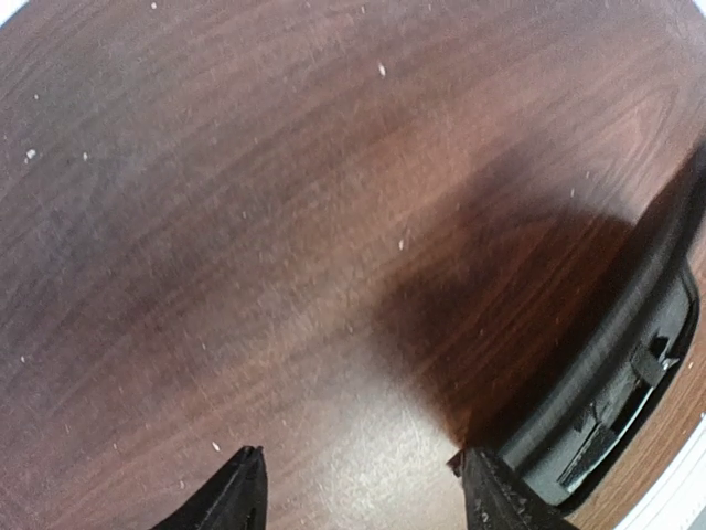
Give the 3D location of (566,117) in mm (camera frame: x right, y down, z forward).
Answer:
(150, -116, 228)

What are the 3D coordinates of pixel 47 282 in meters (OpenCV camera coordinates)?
(-0.204, 0.004, 0.181)

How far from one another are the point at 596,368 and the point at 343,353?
6.19 inches

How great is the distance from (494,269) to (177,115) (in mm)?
218

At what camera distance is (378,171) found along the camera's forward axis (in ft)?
0.686

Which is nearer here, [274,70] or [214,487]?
[214,487]

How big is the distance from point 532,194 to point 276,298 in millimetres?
172

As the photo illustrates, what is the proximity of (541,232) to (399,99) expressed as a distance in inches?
4.85

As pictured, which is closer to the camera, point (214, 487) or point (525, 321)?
point (214, 487)

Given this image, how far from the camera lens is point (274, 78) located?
0.203m

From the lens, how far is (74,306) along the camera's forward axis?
18.4 cm

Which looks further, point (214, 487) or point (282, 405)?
point (282, 405)

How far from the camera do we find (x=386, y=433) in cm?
20.5

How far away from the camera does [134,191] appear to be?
191mm

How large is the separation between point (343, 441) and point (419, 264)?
0.112m

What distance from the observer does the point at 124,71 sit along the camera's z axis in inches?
7.52

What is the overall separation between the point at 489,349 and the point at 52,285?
0.922ft

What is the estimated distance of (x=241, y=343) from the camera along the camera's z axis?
0.196 m

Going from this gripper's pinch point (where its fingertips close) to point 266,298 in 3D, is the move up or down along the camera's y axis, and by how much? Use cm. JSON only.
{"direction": "up", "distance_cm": 4.1}

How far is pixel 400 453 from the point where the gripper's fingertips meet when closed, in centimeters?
12.6

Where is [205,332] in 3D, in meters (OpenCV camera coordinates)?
(-0.088, 0.032, 0.194)

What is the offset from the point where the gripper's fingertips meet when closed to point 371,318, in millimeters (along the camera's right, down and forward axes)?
(4, -29, 113)

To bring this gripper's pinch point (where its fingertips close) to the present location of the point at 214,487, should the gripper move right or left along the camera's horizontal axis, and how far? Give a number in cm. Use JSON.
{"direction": "left", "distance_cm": 3.5}

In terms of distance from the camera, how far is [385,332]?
0.206 metres

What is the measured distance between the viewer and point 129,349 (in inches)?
7.39
